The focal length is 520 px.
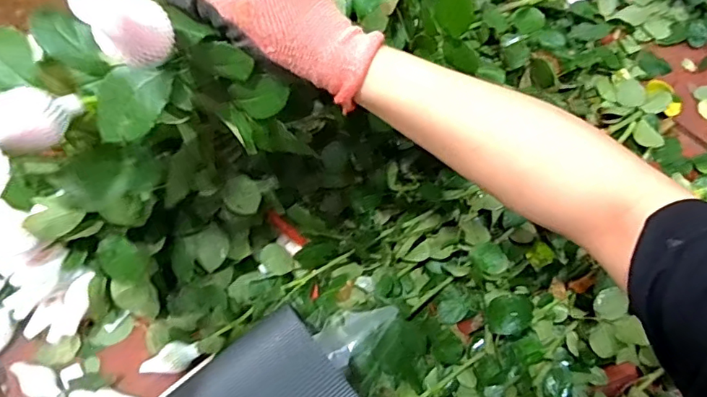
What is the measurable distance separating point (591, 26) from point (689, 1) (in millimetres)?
165

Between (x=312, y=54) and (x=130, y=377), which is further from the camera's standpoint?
(x=130, y=377)

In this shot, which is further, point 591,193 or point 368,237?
point 368,237

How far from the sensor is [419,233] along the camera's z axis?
2.154 feet

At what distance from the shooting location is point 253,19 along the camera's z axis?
30.8 centimetres

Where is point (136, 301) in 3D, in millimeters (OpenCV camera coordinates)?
(-249, 121, 651)

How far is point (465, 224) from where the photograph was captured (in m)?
0.635

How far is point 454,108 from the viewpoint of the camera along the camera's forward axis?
32.3cm

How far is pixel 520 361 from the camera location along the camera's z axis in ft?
1.783

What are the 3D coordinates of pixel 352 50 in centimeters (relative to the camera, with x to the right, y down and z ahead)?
(0.2, -8.8, 31.3)

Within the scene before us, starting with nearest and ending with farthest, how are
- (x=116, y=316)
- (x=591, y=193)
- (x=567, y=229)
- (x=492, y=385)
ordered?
(x=591, y=193)
(x=567, y=229)
(x=492, y=385)
(x=116, y=316)

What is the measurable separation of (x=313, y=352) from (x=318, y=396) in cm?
3.6

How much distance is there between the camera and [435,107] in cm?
32.6

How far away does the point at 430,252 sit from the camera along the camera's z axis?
0.637 m

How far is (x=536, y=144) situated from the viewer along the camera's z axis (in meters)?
0.313

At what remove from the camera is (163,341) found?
693mm

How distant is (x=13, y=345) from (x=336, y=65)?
1.991ft

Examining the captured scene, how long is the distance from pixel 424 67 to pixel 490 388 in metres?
0.373

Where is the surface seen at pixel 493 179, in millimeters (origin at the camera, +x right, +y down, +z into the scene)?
(97, -13, 344)

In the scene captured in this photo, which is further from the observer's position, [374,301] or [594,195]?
[374,301]

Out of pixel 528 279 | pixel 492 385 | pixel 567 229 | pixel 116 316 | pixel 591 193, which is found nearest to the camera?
pixel 591 193

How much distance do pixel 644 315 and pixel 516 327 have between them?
0.216m

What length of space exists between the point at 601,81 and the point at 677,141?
14.7 centimetres
